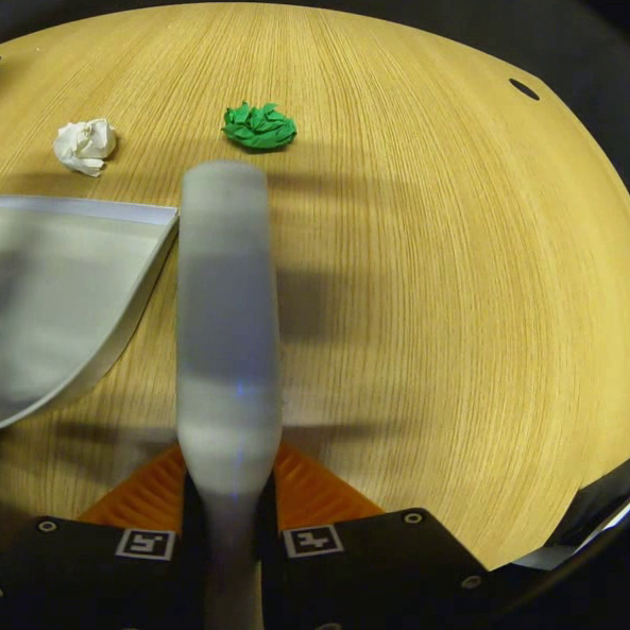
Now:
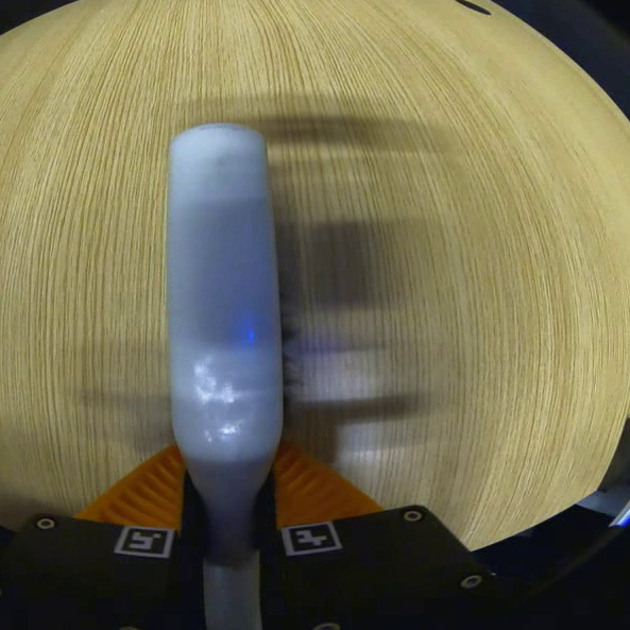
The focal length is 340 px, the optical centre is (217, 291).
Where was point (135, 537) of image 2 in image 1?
on the gripper
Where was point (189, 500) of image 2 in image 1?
on the gripper
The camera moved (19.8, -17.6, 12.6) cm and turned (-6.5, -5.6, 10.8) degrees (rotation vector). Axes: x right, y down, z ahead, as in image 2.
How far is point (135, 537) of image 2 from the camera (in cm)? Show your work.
In image 1: it moves with the camera, so can't triangulate
Depth ≈ 6.5 cm
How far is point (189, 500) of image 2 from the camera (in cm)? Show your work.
In image 1: it moves with the camera, so can't triangulate
Depth ≈ 9.4 cm
